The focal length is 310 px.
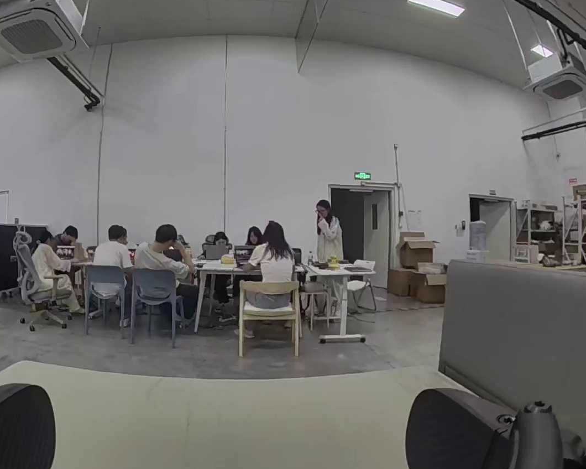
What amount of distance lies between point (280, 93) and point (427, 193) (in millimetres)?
3894

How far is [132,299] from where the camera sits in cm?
288.6

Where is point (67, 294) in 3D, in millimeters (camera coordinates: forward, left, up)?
(3101, 2706, -744)

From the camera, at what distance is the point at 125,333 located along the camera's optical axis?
3046 millimetres

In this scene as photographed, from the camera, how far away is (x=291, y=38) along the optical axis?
20.291ft

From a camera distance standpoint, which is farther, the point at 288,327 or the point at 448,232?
the point at 448,232

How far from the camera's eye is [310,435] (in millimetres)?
859

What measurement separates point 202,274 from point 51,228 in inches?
168.20

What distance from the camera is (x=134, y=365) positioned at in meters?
2.27

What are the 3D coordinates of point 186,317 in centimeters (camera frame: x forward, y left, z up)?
(340.6, 121.6, -97.2)

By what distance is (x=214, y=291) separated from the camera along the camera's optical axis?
4.41m

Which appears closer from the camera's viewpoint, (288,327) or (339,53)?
(288,327)

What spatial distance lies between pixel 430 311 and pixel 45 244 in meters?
5.50

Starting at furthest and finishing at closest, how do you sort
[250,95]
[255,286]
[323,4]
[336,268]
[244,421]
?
[250,95] > [323,4] > [336,268] > [255,286] > [244,421]

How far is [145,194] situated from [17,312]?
3228mm

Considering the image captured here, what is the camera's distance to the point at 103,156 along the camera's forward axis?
211.78 inches

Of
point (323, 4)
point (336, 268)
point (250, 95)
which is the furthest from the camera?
point (250, 95)

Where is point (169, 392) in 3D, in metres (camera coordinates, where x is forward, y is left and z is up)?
(1.059, 0.461, -0.625)

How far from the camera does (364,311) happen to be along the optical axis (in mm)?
4722

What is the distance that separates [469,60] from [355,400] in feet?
28.92

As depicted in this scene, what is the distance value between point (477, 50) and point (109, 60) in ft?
28.30

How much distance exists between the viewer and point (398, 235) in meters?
6.62
